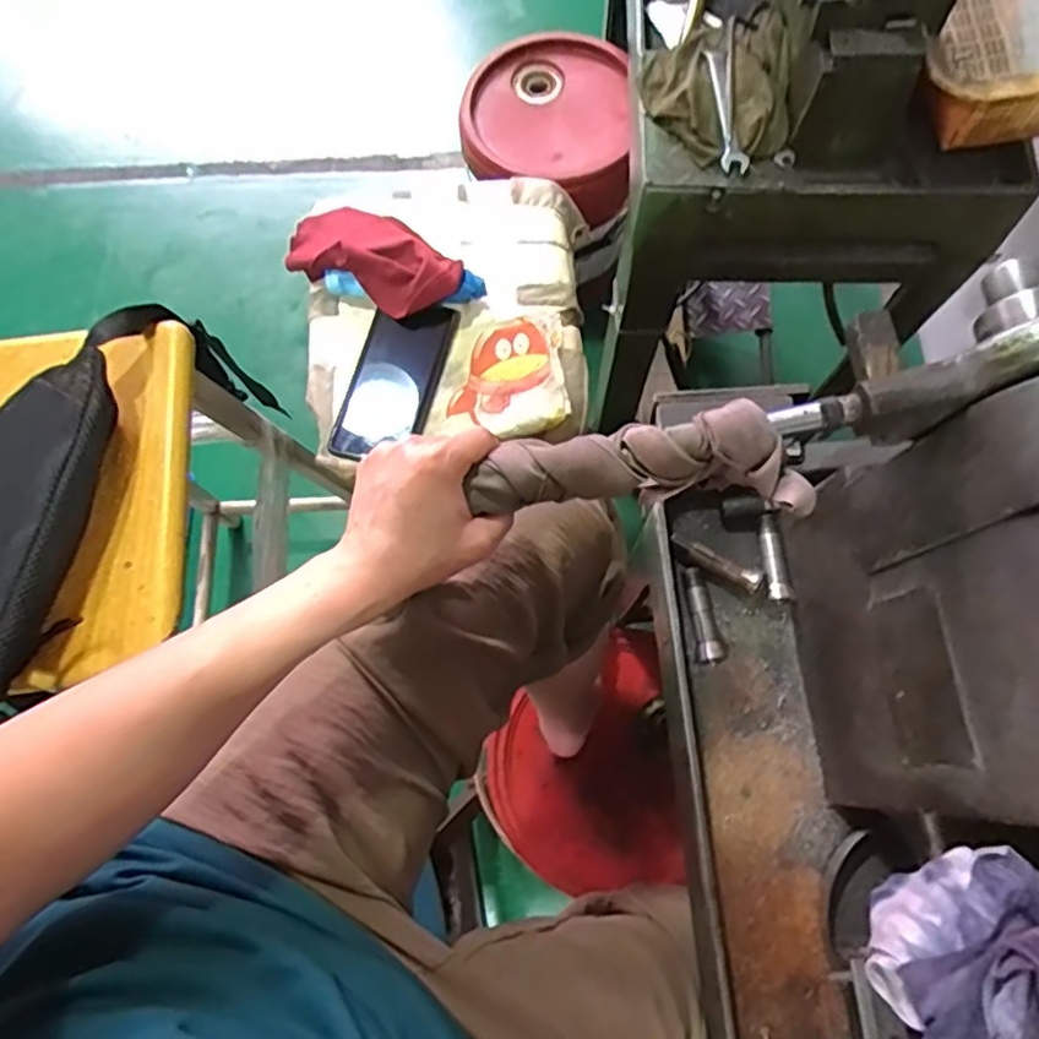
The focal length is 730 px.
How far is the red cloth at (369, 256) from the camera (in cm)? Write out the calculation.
Edge pixels: (297, 224), (453, 294)
True size ≈ 16.0 cm
Size in the image = sqrt((453 - 297)^2 + (294 - 224)^2) = 171 px
Depth = focal length * true size / size in the image = 730 * 16.0 / 171 = 68.3 cm
